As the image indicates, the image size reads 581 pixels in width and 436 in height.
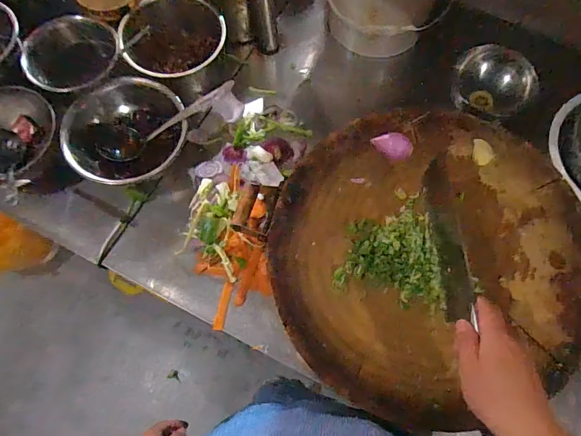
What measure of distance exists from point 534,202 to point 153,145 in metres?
0.630

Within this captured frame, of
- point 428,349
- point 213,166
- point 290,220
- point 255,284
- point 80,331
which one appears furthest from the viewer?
point 80,331

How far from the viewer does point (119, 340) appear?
132.5 centimetres

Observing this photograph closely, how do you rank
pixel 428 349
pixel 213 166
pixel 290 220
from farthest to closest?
pixel 213 166, pixel 290 220, pixel 428 349

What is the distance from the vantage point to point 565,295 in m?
0.474

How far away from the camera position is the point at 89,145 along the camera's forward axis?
2.068 feet

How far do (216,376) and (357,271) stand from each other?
96.5cm

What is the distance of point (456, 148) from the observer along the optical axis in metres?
0.564

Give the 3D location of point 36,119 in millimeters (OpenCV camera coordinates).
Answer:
(-433, -166, 690)

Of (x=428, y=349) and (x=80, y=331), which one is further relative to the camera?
(x=80, y=331)

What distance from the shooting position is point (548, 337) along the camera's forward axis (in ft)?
1.497

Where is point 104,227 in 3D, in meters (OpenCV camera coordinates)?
(-0.336, 0.021, 0.705)

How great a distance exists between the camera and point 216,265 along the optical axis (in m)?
0.603

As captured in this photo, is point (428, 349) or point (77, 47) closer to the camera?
point (428, 349)

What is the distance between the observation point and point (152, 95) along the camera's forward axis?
0.675 m

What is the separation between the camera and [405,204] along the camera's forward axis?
536 millimetres

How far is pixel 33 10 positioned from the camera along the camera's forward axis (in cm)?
73.3

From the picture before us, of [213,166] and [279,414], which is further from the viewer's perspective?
[213,166]

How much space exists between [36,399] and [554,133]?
5.302 ft

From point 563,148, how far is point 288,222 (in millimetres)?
452

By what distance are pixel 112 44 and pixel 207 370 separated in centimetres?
100.5

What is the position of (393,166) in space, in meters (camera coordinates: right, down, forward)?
(0.156, -0.076, 0.563)

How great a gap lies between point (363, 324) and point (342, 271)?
0.251 ft
